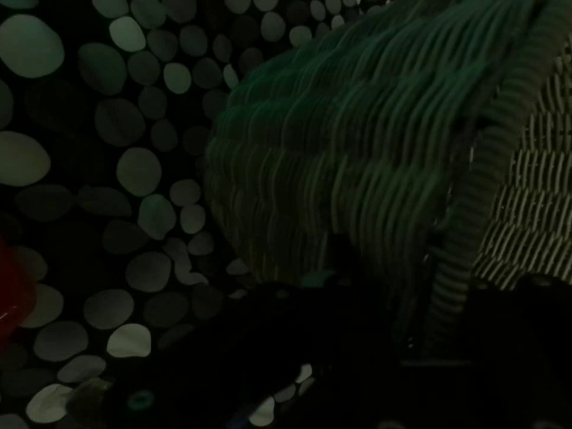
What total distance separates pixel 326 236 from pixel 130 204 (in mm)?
280

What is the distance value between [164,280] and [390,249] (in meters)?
0.351

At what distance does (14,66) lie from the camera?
316 mm

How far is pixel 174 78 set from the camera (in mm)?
393

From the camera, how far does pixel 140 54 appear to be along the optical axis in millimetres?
370

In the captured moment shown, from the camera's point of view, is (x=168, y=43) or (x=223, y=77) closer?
(x=168, y=43)

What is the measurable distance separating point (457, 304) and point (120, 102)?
33.5cm

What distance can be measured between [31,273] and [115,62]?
191mm

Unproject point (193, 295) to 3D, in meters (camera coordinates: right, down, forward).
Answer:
(-0.098, 0.085, 0.458)

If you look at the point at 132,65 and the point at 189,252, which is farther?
the point at 189,252

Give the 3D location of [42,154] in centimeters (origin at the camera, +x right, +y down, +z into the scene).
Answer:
(-19.0, -4.7, 33.8)

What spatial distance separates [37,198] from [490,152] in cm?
34.6

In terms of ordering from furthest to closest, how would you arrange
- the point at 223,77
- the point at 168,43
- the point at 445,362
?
the point at 223,77 → the point at 168,43 → the point at 445,362

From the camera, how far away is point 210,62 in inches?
16.20

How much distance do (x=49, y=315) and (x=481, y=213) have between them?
39.0 centimetres

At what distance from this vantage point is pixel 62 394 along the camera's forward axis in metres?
0.412

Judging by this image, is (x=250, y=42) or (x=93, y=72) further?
(x=250, y=42)

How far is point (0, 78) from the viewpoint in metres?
0.313

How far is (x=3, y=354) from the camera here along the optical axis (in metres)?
0.369

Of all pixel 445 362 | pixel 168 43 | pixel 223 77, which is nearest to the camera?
pixel 445 362

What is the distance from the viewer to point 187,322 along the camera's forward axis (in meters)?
0.462

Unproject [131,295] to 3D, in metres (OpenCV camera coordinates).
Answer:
(-0.149, 0.078, 0.421)

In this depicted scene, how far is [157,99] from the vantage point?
38.4cm
